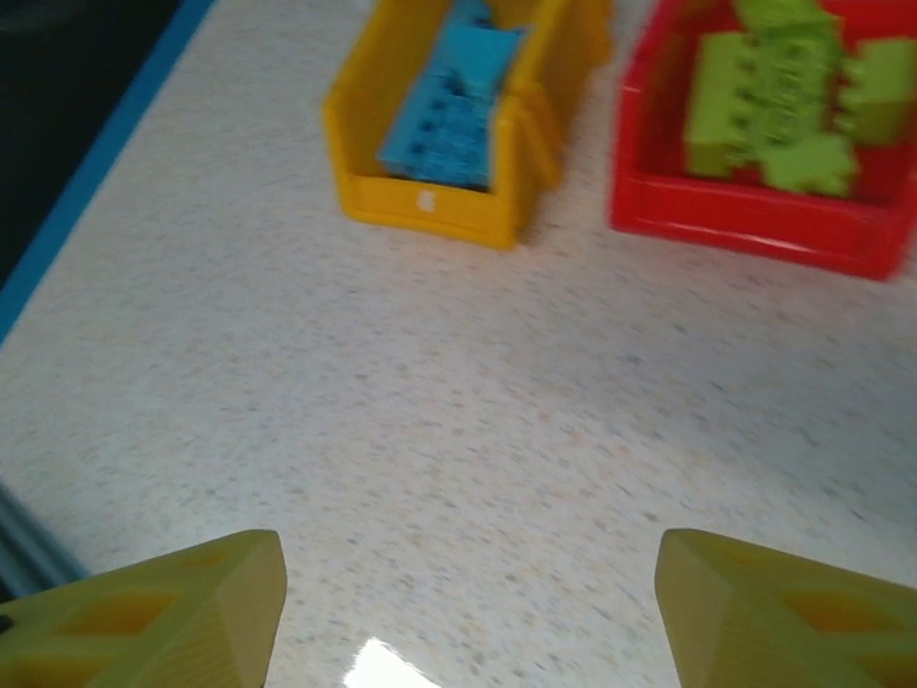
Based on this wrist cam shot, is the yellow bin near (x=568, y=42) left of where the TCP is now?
nope

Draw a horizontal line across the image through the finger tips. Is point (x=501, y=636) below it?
yep

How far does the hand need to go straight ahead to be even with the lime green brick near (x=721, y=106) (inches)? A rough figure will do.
around 9in

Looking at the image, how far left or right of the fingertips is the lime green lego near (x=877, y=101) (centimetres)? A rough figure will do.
right: 18cm

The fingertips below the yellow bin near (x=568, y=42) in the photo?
yep

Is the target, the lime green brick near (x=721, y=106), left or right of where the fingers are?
right

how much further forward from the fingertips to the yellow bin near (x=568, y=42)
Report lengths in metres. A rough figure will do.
around 0.26m

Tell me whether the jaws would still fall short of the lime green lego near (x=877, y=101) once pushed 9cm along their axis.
yep

